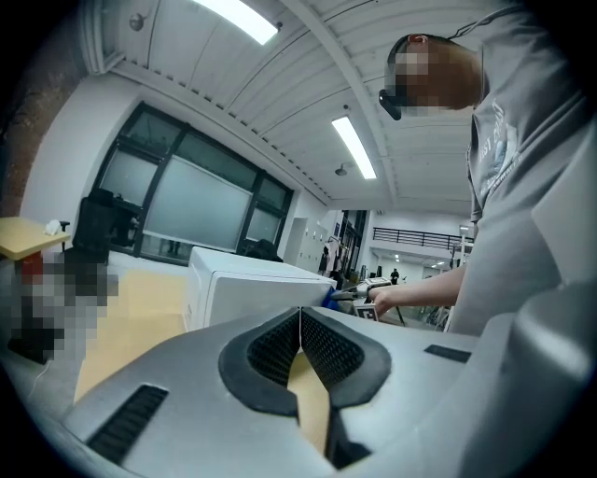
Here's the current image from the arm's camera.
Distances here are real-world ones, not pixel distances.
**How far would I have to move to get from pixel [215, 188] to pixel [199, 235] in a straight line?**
0.90 m

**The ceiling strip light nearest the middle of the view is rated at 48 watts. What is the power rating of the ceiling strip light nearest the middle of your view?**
48 watts

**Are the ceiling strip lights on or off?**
On

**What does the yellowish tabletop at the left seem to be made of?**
Wood or wood-look board

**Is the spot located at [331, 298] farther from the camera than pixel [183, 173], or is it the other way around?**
pixel [183, 173]

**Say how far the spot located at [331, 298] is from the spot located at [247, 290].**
0.28 m

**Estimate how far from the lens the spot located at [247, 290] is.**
0.25 m

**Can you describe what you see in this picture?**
Beyond my gripper's dark textured fingers, a person in a grey top stands at the right beside a white boxy object, in a bright room with large dark-framed windows and strip lights on the ceiling.

